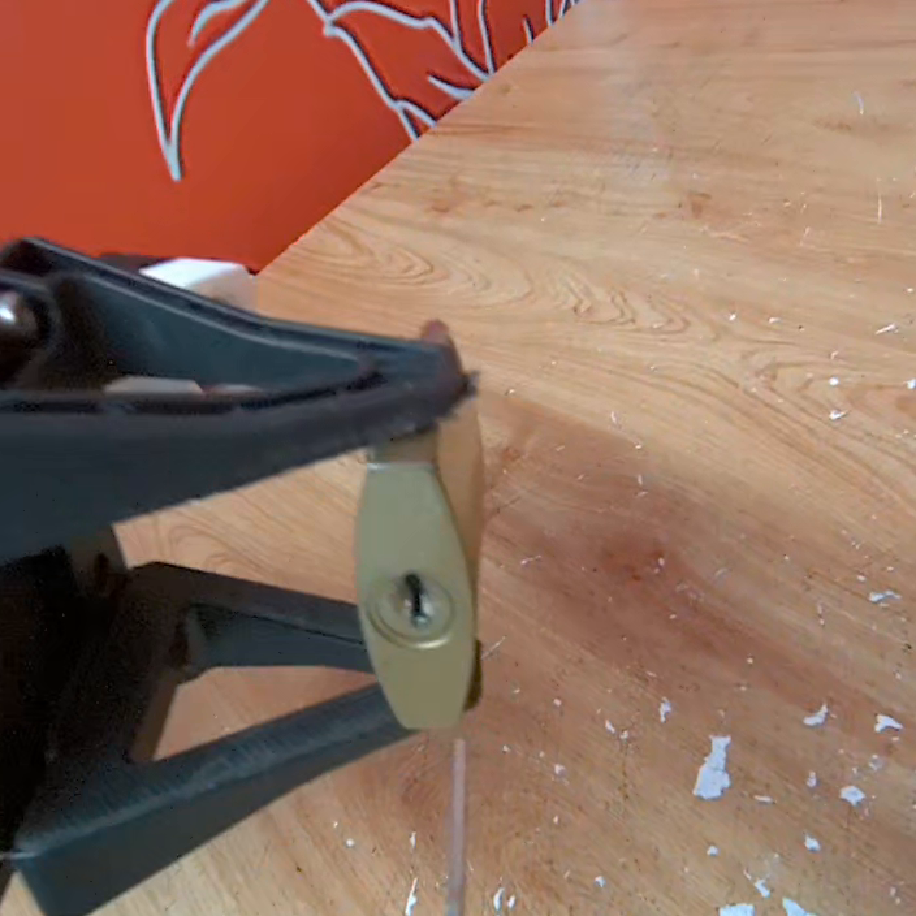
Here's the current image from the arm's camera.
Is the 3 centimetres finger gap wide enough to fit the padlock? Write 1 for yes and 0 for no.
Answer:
1
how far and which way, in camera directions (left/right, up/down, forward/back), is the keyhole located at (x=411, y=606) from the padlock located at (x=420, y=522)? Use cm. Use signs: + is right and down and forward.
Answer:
-0.2, 1.2, 0.7
